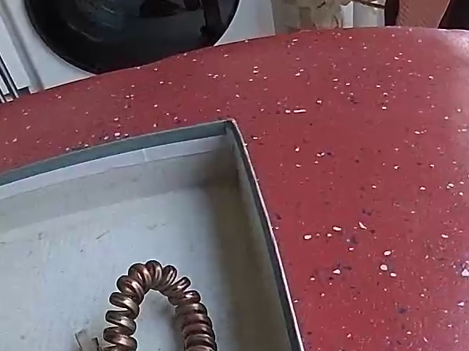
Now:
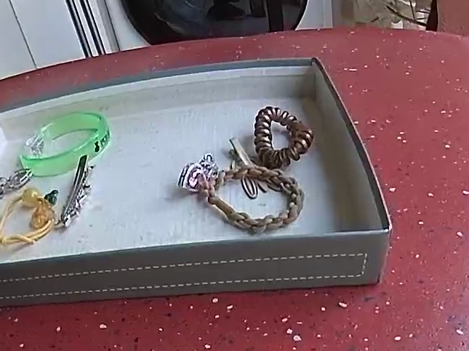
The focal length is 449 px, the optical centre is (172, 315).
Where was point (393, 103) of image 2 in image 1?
[370, 178]
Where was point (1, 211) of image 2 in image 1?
out of view
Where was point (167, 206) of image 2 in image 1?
out of view
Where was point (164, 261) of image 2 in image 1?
out of view
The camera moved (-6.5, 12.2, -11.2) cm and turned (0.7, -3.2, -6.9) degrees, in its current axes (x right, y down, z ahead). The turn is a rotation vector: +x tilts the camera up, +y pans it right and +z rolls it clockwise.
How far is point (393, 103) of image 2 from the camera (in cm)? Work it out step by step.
In image 1: (370, 178)
Lens distortion: too large to triangulate
Estimated depth ≈ 30.6 cm
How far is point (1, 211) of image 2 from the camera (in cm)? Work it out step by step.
In image 1: out of view, so can't triangulate
Estimated depth ≈ 30.7 cm
